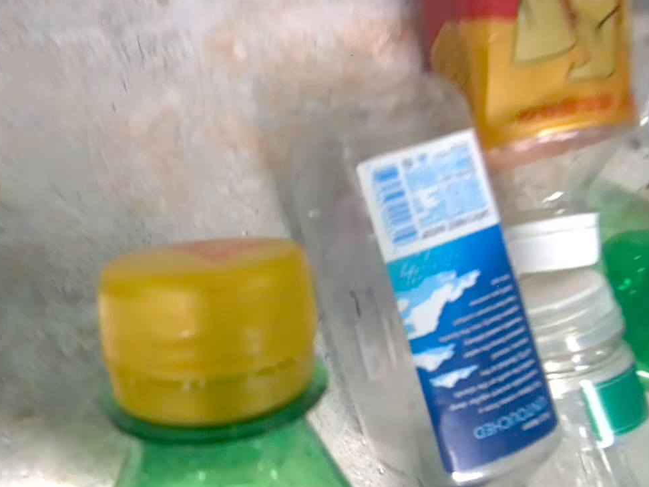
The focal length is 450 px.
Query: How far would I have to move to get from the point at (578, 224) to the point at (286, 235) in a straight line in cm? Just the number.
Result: 10.0
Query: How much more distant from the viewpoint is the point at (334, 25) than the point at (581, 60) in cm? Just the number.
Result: 3.3
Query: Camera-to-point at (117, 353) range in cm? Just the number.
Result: 6.2
